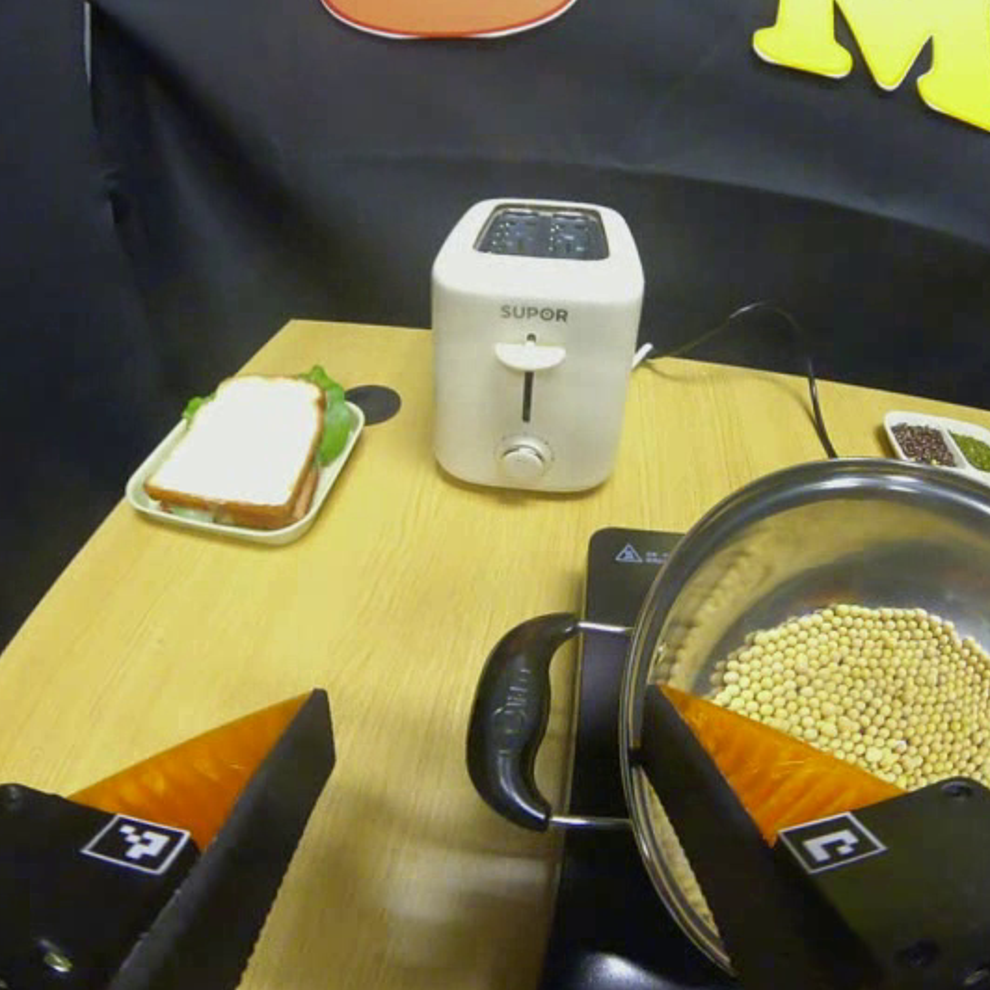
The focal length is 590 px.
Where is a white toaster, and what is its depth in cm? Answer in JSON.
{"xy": [535, 267], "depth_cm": 30.9}
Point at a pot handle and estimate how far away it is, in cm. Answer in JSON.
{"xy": [494, 750], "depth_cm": 13.8}
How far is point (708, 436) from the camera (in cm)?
44.0
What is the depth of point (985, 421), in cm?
49.9
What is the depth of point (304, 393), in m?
0.385
